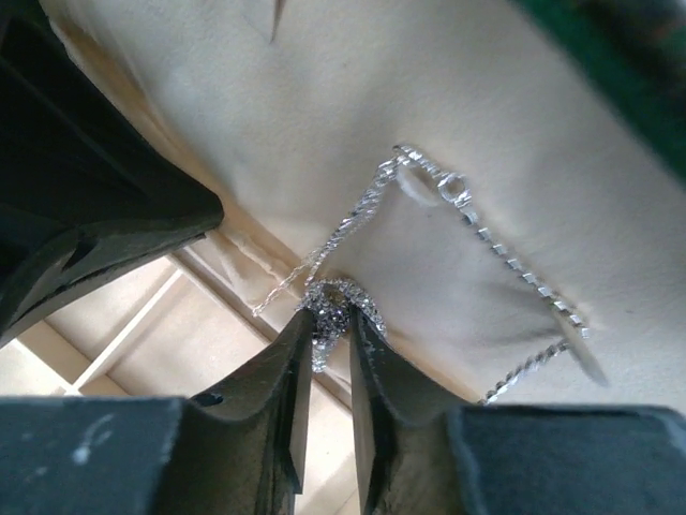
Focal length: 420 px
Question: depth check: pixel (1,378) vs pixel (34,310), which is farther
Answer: Pixel (1,378).

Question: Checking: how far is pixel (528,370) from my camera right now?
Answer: ~14cm.

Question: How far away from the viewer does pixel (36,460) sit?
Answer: ~3cm.

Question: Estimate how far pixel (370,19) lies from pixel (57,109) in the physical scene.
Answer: ~8cm.

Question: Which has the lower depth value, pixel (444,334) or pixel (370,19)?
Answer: Pixel (370,19).

